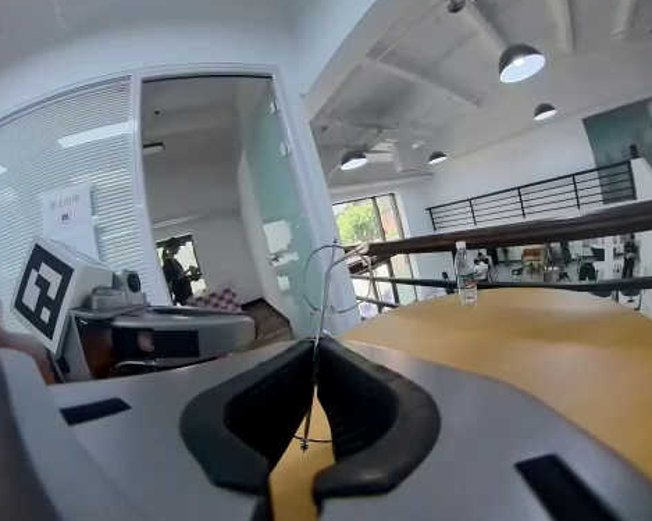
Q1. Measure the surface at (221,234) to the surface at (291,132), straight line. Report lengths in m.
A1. 3.006 m

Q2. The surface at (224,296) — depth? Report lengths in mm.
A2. 2452 mm

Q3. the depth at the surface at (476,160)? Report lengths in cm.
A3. 495.6 cm

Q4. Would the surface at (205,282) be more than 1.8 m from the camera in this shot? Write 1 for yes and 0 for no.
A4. 1

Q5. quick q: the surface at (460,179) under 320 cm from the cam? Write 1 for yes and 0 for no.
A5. 0

